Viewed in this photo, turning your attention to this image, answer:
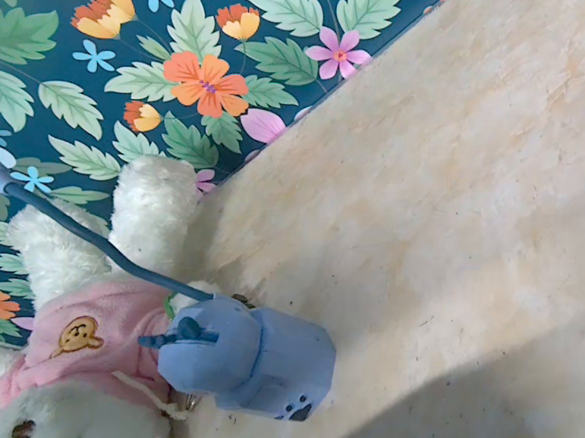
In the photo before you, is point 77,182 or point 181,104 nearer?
point 181,104

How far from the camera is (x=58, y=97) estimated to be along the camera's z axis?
1.943ft

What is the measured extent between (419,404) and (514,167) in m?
0.148

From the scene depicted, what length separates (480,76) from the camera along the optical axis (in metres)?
0.361

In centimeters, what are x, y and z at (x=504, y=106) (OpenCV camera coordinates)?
(14.7, -7.4, 33.0)

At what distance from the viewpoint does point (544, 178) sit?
279 mm

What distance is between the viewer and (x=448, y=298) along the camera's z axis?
11.93 inches

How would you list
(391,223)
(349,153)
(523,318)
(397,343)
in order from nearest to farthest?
(523,318)
(397,343)
(391,223)
(349,153)

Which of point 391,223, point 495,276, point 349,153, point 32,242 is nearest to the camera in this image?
point 495,276

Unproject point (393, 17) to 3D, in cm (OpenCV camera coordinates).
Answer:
(10.0, -18.6, 49.0)

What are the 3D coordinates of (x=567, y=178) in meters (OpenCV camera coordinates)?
(0.159, -0.022, 0.266)

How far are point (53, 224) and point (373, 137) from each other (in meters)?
0.328

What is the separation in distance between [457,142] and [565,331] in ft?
0.531

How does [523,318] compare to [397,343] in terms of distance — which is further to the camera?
[397,343]

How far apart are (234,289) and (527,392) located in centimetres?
31.9

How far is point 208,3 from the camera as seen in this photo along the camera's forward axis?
0.501 metres

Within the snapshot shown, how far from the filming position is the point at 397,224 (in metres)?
0.367

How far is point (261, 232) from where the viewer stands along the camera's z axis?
51.8 centimetres

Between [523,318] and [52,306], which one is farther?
[52,306]

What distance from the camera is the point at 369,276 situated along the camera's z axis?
0.371 meters

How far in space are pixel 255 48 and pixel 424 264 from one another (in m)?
0.296

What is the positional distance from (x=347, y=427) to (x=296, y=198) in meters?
0.218

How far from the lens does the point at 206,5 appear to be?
0.503 metres
